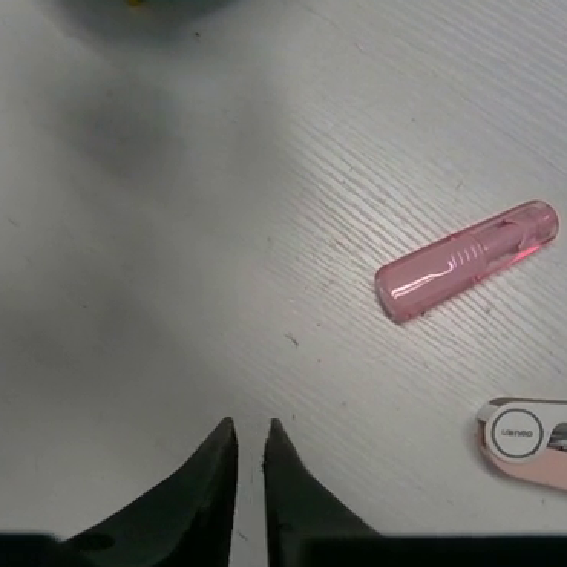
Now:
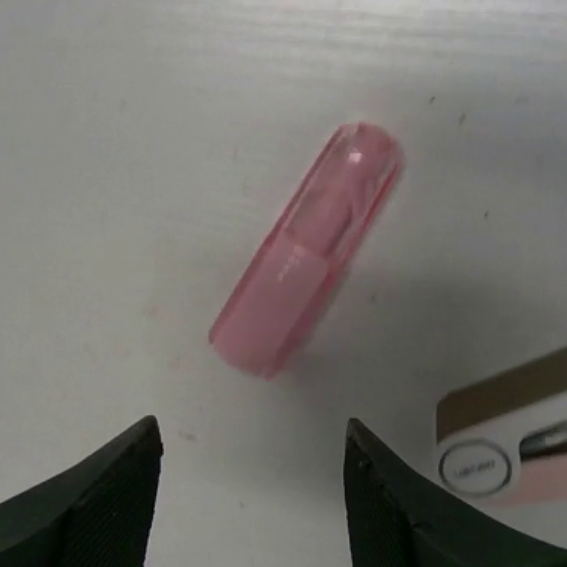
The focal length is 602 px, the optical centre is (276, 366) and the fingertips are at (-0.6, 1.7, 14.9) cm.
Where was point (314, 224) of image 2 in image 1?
[494, 240]
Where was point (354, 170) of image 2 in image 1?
[539, 223]
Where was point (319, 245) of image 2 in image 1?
[489, 253]
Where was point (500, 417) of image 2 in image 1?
[550, 404]
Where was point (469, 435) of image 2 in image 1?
[526, 407]
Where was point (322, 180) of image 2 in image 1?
[516, 218]
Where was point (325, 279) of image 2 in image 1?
[470, 278]
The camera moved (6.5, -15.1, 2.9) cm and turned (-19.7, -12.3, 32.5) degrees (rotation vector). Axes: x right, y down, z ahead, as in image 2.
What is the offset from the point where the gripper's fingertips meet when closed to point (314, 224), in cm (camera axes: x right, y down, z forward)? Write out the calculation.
Same point in image 1: (494, 240)
Lens distortion: small
Corrected for the turn = (494, 240) rotated by (19.7, 12.3, -32.5) degrees = (502, -200)
Parallax in y = -200 - 224 = -424 px
Pixels from centre = -200 - 366 = -566 px
Depth = (focal length * move down - pixels from centre * move ahead) / parallax = (602 * (-15.1) - (-566) * 2.9) / (-424) = (-9090.2 - (-1641.4)) / (-424) = -7448.8 / (-424) = 17.6 cm
Right of the camera = (x - centre x) * depth / focal length = (314 - 276) * 17.6 / 602 = 1.1 cm
Down from the camera = (y - centre y) * depth / focal length = (224 - 366) * 17.6 / 602 = -4.2 cm
Offset = (right, down, depth) - fingertips = (1.1, -4.2, 17.6) - (-0.6, 1.7, 14.9) = (1.7, -5.9, 2.7) cm
Between the fingers? no
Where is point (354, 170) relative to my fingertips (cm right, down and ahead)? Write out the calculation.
Same point in image 1: (539, 223)
Lens distortion: small
Corrected for the turn = (539, 223) rotated by (19.7, 12.3, -32.5) degrees = (548, -271)
Parallax in y = -271 - 170 = -441 px
Pixels from centre = -271 - 366 = -637 px
Depth = (focal length * move down - pixels from centre * move ahead) / parallax = (602 * (-15.1) - (-637) * 2.9) / (-441) = (-9090.2 - (-1847.3)) / (-441) = -7242.9 / (-441) = 16.4 cm
Right of the camera = (x - centre x) * depth / focal length = (354 - 276) * 16.4 / 602 = 2.1 cm
Down from the camera = (y - centre y) * depth / focal length = (170 - 366) * 16.4 / 602 = -5.3 cm
Offset = (right, down, depth) - fingertips = (2.1, -5.3, 16.4) - (-0.6, 1.7, 14.9) = (2.7, -7.0, 1.5) cm
Between the fingers? no
